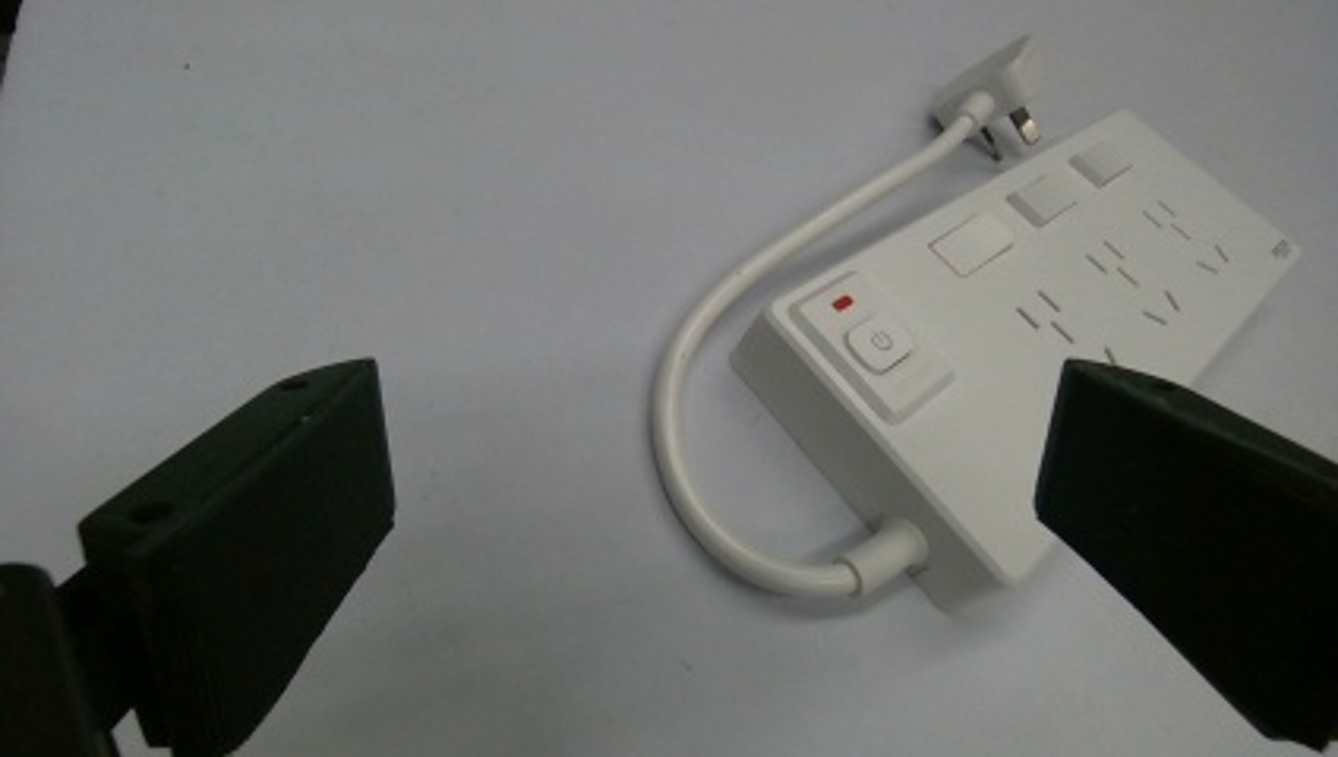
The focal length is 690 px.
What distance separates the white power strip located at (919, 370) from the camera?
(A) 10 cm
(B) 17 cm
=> B
